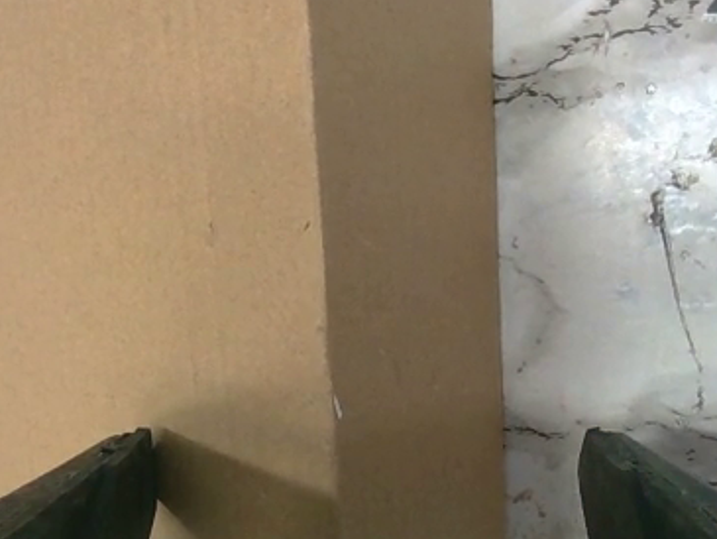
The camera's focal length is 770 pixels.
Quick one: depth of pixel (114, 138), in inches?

That's 5.9 in.

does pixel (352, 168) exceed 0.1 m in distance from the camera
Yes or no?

Yes

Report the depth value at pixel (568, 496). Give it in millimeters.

Its depth is about 164 mm.

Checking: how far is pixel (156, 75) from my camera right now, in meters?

Roughly 0.143 m.

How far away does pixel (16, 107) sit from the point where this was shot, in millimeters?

Roughly 167 mm from the viewpoint.

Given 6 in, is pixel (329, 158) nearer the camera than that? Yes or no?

Yes

